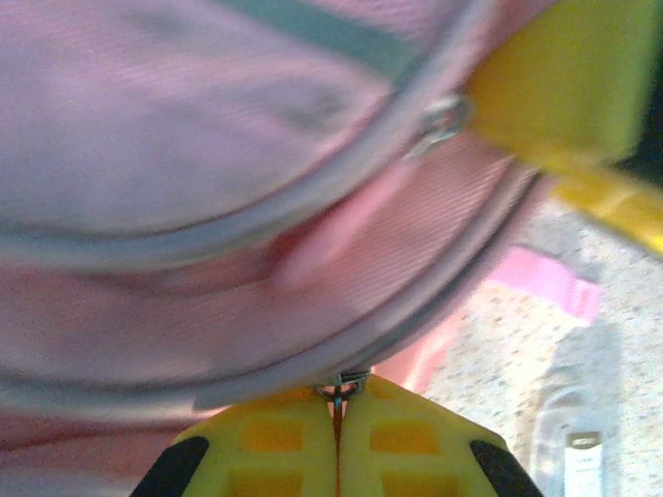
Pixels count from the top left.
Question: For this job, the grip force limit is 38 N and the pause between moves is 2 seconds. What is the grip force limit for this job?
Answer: The grip force limit is 38 N.

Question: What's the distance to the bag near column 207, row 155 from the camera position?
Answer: 6.9 centimetres

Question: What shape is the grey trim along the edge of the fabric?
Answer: A curved, rounded line

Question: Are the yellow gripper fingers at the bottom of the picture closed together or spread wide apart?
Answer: Closed together

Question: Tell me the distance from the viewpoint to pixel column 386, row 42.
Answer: 7.6 centimetres

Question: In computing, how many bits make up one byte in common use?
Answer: Eight bits

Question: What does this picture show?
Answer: A close, blurry view of a pink fabric item with grey trim and a zipper, with yellow gripper fingers at its edge and a speckled pale surface below.

